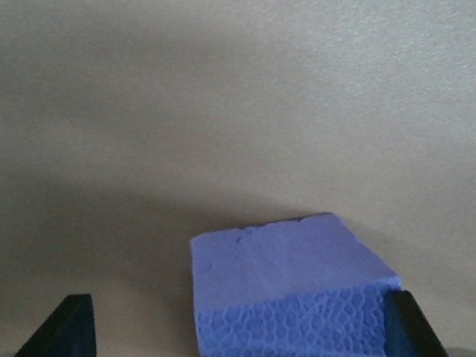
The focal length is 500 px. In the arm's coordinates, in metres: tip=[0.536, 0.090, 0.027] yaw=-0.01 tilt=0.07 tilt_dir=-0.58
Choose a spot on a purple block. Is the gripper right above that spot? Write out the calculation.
Purple block: pixel (287, 292)
Where the gripper would land: (239, 301)
Gap right in the image ≈ 0.014 m
Gap up in the image ≈ 0.015 m
Image right, in the arm's axes = (cos(yaw), sin(yaw)) = (cos(-0.01), sin(-0.01)) = (1.000, -0.010)
Image up, in the arm's axes = (-sin(yaw), cos(yaw)) = (0.010, 1.000)
Move = gap right × image right + gap up × image up = 0.014 × (1.000, -0.010) + 0.015 × (0.010, 1.000) = (0.014, 0.015) m
Goal = tip + move = (0.536, 0.090) + (0.014, 0.015) = (0.550, 0.105) m
Distance to move = √(0.014² + 0.015²) = 0.021 m
Lined up (within 0.02 m)? 0.021 ≥ 0.02, so no
